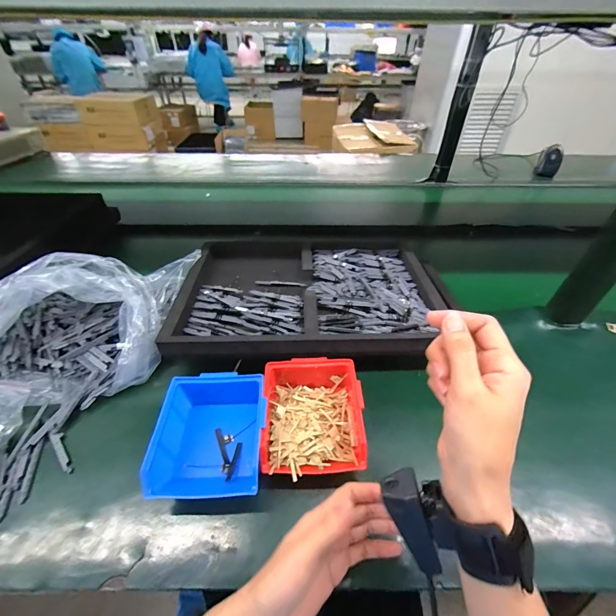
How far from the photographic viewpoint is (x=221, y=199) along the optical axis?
100.1 cm

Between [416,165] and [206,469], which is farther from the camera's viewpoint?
[416,165]

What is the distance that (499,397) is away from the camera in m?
0.199

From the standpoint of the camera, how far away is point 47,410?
42.2 centimetres

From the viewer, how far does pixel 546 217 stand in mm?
1053

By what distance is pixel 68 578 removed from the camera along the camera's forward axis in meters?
0.304

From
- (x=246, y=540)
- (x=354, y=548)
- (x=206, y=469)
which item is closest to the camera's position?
(x=354, y=548)

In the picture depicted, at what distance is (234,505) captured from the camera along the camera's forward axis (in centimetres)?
35.4

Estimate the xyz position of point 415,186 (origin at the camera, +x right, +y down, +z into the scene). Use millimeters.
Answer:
(381, -430, 1069)

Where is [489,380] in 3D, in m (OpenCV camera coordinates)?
(0.126, 0.050, 0.210)

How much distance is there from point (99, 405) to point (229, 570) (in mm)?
286

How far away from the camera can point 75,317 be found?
1.550ft

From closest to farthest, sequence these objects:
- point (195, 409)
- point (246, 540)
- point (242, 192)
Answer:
1. point (246, 540)
2. point (195, 409)
3. point (242, 192)

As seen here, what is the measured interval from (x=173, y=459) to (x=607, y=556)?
0.486 metres

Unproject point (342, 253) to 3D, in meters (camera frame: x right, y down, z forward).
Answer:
(0.069, -0.111, 0.613)

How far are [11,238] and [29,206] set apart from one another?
84mm

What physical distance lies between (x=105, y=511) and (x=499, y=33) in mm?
1257

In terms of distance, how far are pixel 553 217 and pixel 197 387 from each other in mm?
1244

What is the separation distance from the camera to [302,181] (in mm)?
1059

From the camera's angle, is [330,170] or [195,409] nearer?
[195,409]

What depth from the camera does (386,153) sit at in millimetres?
1390

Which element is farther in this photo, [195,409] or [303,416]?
[195,409]

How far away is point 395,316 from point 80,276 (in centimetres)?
48.3
